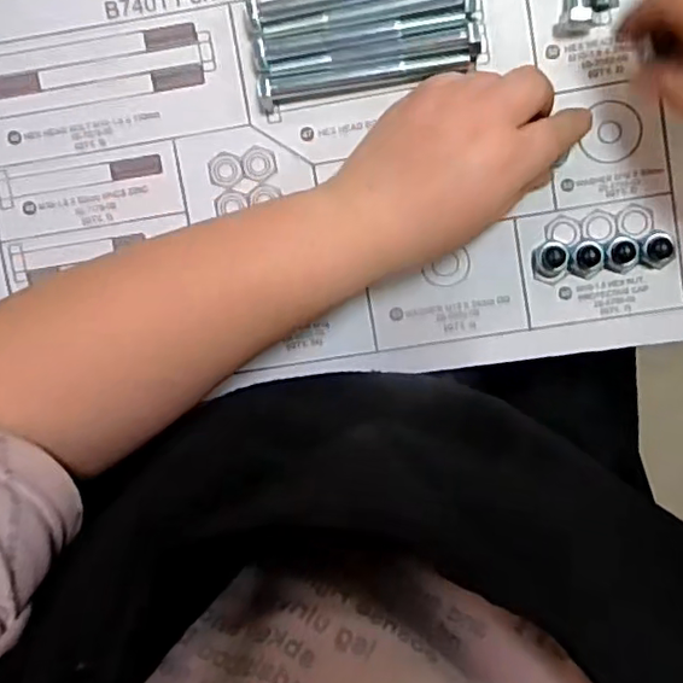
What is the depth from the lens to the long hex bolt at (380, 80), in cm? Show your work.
Edges: (259, 95), (474, 67)
True size across the view ≈ 10.8 cm
Apparent size = sqrt((474 - 259)^2 + (95 - 67)^2) = 217 px
Focal length ≈ 710 px
Depth = focal length * true size / apparent size = 710 * 10.8 / 217 = 35.3 cm
